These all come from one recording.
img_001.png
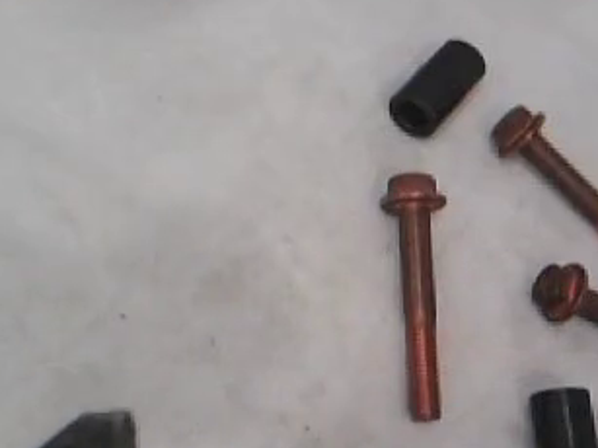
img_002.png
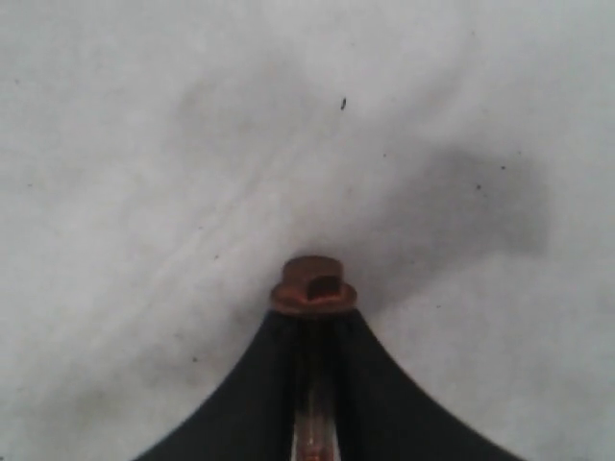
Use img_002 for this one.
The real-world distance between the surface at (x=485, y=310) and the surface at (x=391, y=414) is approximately 7.2 cm.
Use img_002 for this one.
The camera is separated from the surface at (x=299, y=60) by 11.4 cm.
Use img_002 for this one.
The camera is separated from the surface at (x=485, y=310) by 13.4 cm.
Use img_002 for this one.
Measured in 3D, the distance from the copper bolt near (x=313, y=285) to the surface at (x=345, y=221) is 2.0 cm.
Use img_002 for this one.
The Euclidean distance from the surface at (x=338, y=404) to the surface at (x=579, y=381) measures 8.6 cm.
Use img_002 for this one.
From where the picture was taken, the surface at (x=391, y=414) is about 7.2 cm away.
